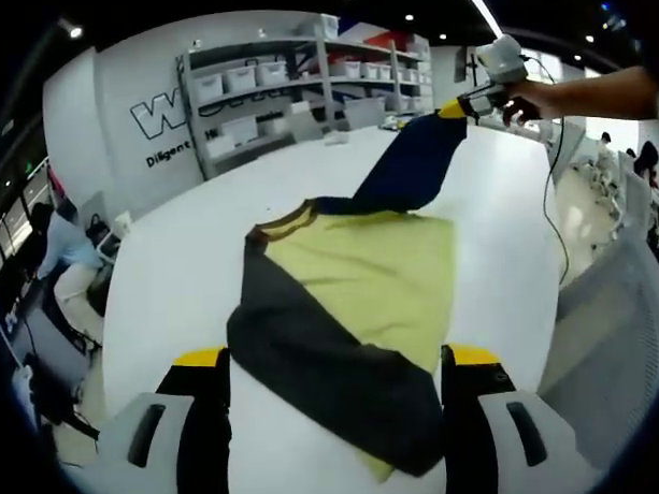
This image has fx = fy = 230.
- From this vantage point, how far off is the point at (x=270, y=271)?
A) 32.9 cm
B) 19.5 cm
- A
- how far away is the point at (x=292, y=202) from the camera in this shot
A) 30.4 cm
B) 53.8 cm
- B
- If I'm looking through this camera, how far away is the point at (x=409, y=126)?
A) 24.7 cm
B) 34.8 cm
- B
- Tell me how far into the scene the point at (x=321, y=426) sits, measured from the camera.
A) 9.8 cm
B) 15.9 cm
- B
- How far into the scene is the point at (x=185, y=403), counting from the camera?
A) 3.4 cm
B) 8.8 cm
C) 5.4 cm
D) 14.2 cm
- C
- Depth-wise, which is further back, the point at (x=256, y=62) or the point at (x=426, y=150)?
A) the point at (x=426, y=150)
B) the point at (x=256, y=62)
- B
